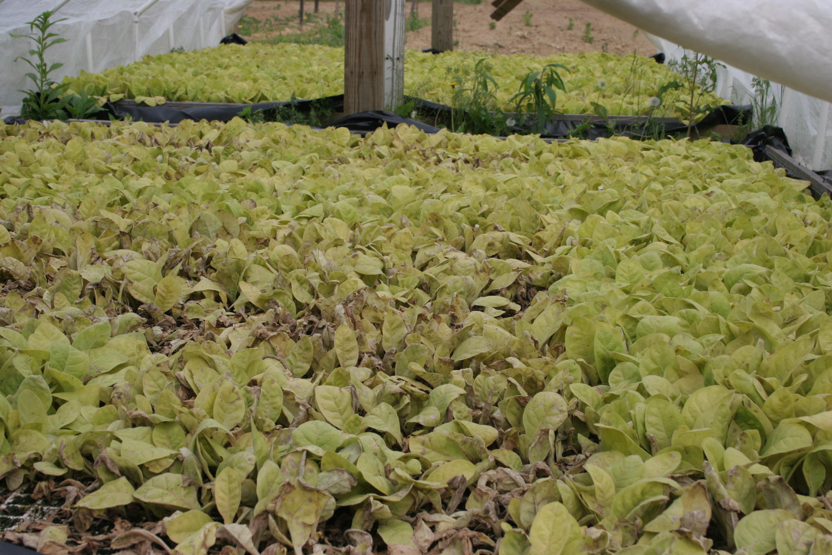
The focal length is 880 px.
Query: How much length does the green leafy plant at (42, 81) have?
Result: My estimate is 0.40 m.
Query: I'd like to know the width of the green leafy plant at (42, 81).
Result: 0.19 m or so.
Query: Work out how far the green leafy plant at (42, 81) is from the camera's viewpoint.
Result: Depth: 3.33 m.
